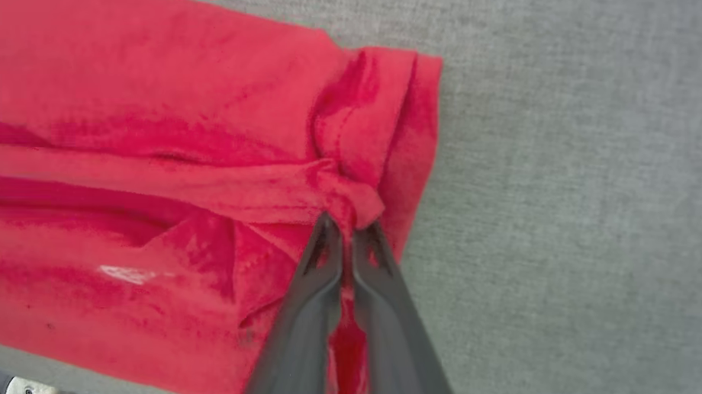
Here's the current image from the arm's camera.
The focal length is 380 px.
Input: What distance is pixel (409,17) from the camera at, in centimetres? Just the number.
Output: 11.0
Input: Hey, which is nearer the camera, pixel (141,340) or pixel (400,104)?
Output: pixel (400,104)
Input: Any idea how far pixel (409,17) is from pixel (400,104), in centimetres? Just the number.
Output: 2.8
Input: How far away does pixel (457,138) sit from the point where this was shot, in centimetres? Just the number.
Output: 11.4
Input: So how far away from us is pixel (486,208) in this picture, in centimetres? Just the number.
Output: 11.7
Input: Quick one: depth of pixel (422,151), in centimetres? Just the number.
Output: 11.1
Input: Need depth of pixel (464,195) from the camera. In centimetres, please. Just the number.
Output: 11.7
